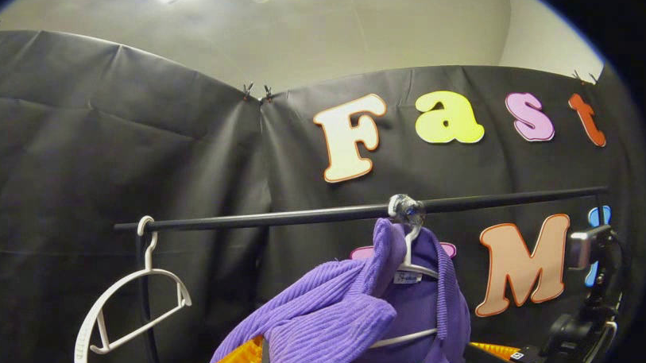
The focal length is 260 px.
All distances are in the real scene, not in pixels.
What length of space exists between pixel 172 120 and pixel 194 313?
2.051 feet

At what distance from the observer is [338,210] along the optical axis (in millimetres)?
290

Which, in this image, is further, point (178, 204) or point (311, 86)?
point (311, 86)

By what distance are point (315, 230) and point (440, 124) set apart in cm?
56.4

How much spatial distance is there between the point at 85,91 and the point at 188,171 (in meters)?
0.408

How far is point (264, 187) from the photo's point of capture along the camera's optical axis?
927 mm

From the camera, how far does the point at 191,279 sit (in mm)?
535

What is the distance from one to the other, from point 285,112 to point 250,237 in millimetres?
597

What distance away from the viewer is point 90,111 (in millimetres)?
403

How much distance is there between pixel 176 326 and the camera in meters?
0.438

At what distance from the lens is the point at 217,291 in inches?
23.38

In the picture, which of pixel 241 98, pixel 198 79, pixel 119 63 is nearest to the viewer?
pixel 119 63

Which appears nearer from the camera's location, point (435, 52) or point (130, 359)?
point (130, 359)

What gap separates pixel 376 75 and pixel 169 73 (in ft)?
2.434

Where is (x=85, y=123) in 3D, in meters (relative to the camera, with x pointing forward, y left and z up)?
(0.387, 0.534, 0.189)

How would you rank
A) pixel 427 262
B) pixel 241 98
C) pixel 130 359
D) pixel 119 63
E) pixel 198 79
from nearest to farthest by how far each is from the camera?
pixel 427 262
pixel 130 359
pixel 119 63
pixel 198 79
pixel 241 98

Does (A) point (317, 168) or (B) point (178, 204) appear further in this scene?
(A) point (317, 168)

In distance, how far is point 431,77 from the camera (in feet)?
2.656

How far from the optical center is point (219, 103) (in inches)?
33.45

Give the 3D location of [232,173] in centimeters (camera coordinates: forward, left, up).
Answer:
(80.4, 29.7, 3.5)

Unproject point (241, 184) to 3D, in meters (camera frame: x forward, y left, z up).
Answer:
(0.823, 0.274, -0.009)

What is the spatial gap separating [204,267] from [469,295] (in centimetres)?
72.8

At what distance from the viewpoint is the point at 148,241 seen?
302 millimetres
